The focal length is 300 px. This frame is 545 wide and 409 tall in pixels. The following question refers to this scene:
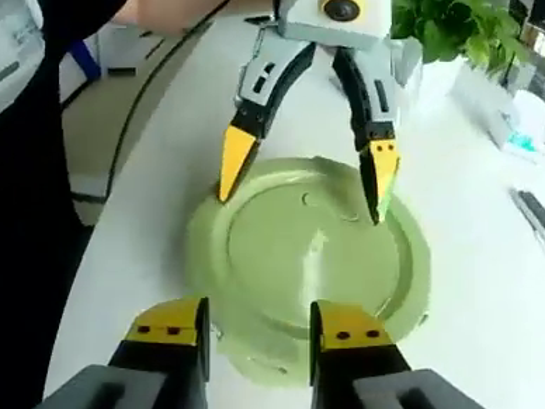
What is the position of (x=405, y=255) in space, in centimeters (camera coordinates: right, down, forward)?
(9.2, 3.8, 19.2)

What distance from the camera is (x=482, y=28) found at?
14.82 inches

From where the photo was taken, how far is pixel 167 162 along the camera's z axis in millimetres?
328

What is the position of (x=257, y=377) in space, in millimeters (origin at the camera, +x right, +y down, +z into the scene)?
(-7, 91, 137)

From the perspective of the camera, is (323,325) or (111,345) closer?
(323,325)

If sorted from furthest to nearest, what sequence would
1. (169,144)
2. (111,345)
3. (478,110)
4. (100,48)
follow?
(100,48), (478,110), (169,144), (111,345)

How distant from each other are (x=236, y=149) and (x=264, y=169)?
4.2 cm

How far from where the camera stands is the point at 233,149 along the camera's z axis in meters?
0.19

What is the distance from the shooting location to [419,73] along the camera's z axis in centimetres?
55.9

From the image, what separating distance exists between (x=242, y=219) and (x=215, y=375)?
11.5 cm

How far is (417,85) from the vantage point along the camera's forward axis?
582 millimetres

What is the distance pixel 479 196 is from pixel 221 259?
1.288 ft

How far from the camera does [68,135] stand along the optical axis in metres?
1.54

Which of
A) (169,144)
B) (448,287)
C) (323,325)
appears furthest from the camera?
(169,144)

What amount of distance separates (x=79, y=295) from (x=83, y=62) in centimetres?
231.6

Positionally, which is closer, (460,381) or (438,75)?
(460,381)

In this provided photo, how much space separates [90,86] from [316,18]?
250.1cm

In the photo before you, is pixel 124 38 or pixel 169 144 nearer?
pixel 169 144

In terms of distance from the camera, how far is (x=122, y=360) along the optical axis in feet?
0.22

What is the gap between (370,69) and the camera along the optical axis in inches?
7.69

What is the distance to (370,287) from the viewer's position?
17.4 centimetres

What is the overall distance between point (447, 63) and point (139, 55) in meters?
2.53

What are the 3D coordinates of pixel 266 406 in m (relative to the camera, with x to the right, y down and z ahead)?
(-0.003, 0.142, 0.173)
